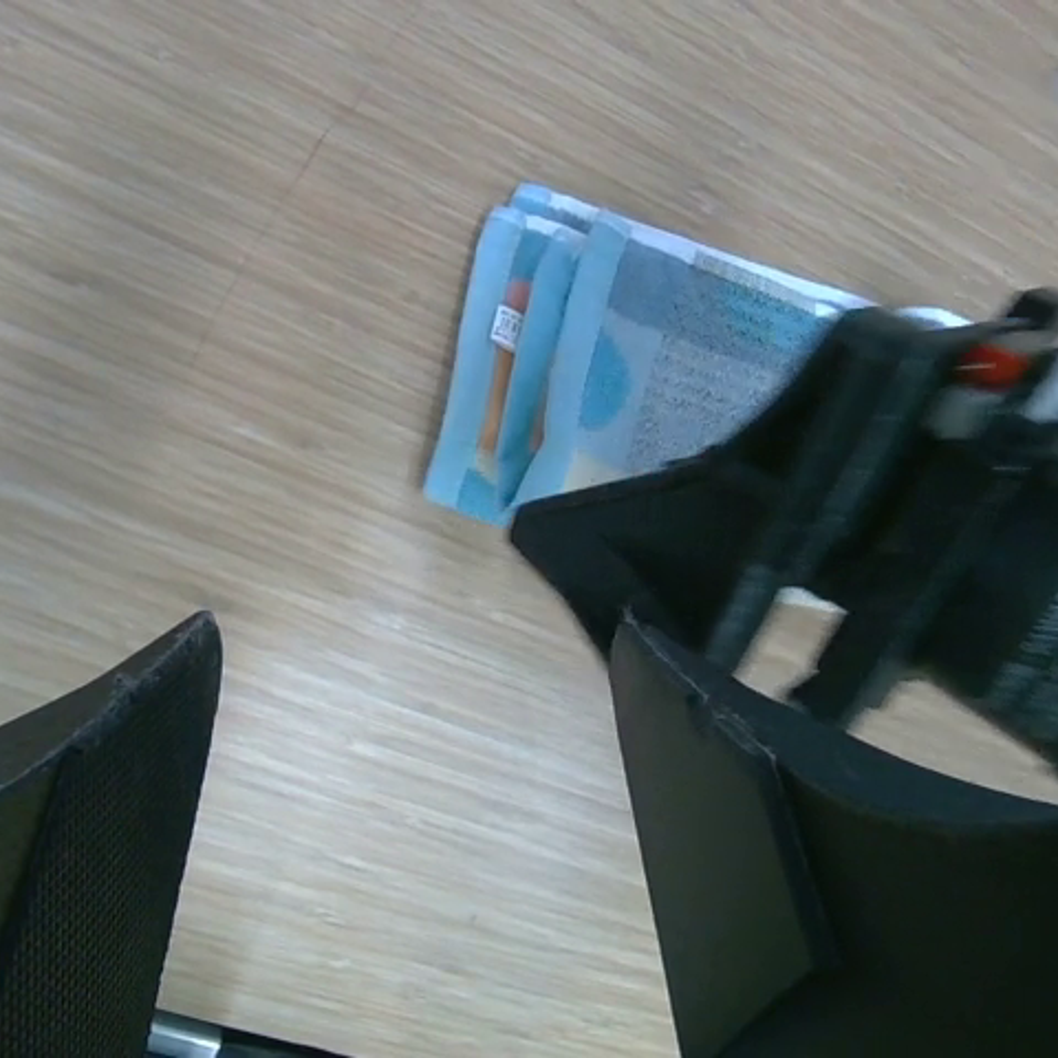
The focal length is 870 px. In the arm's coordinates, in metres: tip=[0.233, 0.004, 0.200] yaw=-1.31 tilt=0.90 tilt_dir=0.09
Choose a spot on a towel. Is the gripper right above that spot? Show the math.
Towel: pixel (508, 298)
Going straight down, the gripper lands at: (322, 583)
Gap right in the image: about 0.070 m
Gap up in the image: about 0.110 m
Image right, in the arm's axes = (cos(yaw), sin(yaw)) = (cos(-1.31), sin(-1.31)) = (0.258, -0.966)
Image up, in the arm's axes = (-sin(yaw), cos(yaw)) = (0.966, 0.258)
Move = gap right * image right + gap up * image up = 0.070 * (0.258, -0.966) + 0.110 * (0.966, 0.258) = (0.124, -0.039) m
Goal = tip + move = (0.233, 0.004) + (0.124, -0.039) = (0.357, -0.035) m
Length of the move = sqrt(0.124^2 + (-0.039)^2) = 0.130 m
Lined up (within 0.02 m)? 0.130 >= 0.02, so no
